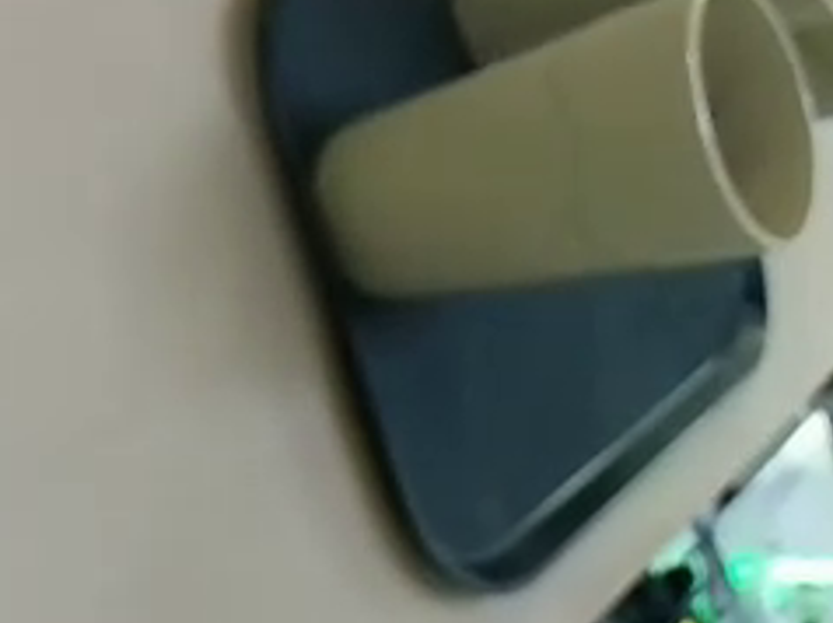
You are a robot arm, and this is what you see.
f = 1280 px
### If this image were displayed normally, would the cup at pixel (638, 141) show up on the left or right half?
(1) right
(2) left
(1) right

### Which side edge of the image is the cup at pixel (638, 141) close to, right or left?
(1) right
(2) left
(1) right

